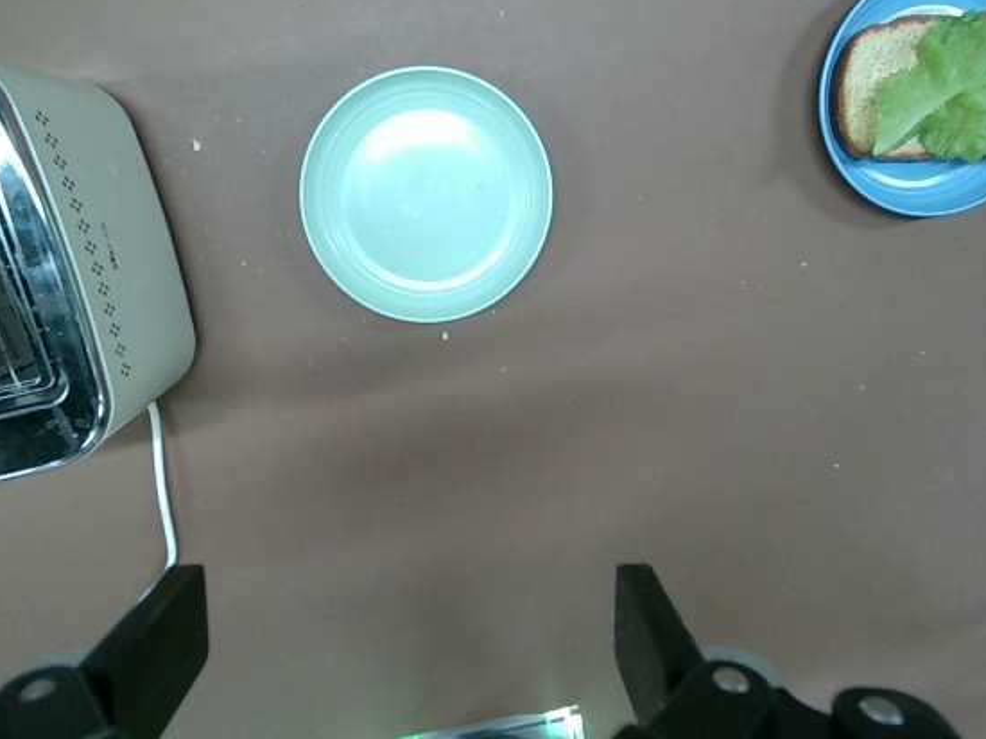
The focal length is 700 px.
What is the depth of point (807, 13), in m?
0.553
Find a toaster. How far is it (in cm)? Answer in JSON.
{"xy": [18, 199], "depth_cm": 38.3}
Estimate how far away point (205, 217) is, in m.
0.566
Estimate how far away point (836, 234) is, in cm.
59.0
